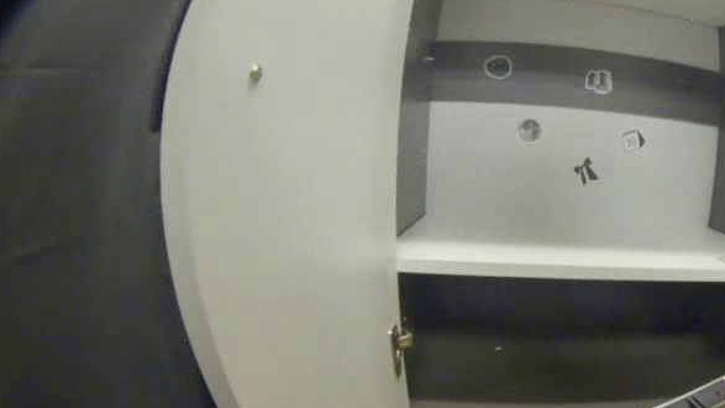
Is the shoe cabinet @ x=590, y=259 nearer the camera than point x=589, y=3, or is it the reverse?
the shoe cabinet @ x=590, y=259
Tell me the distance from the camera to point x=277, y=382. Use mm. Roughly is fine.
171 mm
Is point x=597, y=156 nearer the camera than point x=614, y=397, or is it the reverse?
point x=614, y=397
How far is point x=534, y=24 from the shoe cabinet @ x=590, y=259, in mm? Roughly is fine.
446 mm
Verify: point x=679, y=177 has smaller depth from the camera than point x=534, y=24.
yes
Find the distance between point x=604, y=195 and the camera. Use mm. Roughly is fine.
509 mm
